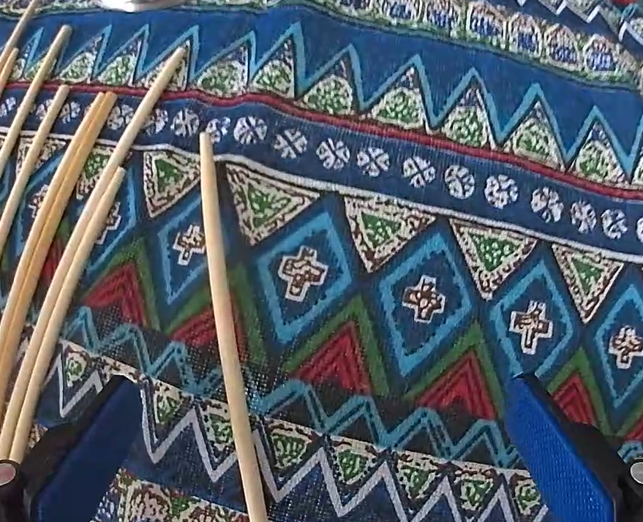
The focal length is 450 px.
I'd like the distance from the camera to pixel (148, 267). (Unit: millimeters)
Roughly 138 mm
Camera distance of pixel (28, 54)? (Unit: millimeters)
Roughly 177 mm
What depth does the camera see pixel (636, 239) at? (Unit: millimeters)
Roughly 131 mm
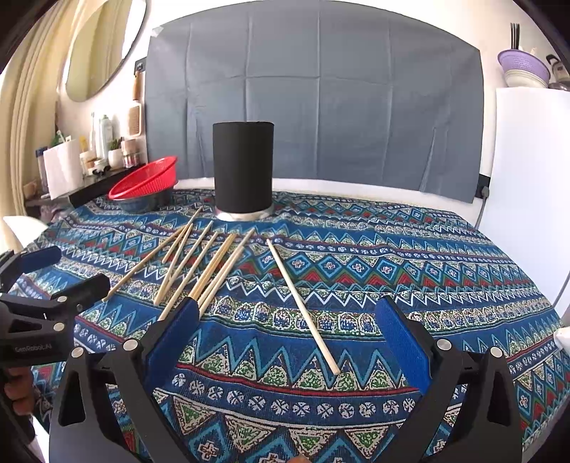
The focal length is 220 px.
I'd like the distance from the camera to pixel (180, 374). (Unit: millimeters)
Roughly 121 mm
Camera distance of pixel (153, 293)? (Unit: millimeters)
Roughly 195 mm
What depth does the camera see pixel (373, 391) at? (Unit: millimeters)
Roughly 114 mm
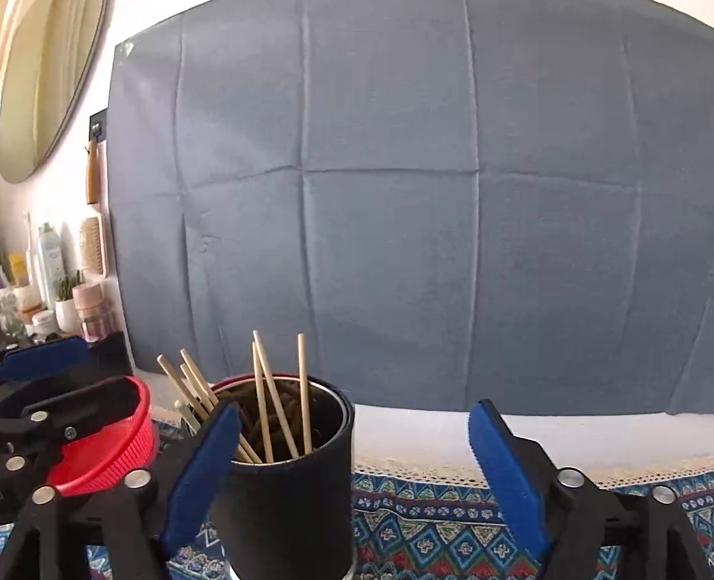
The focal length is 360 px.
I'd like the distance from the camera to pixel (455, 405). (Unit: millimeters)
Roughly 449 mm
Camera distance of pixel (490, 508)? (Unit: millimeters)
Roughly 292 mm
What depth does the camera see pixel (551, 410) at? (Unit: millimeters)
Roughly 418 mm
